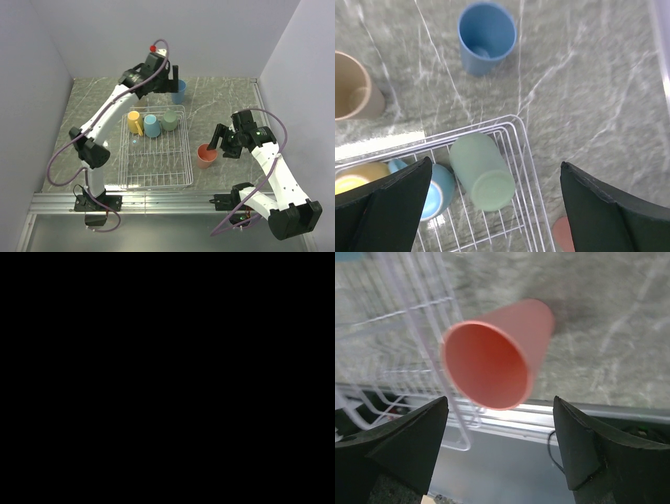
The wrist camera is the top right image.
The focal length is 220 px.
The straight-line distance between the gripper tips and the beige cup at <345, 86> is 339 mm.
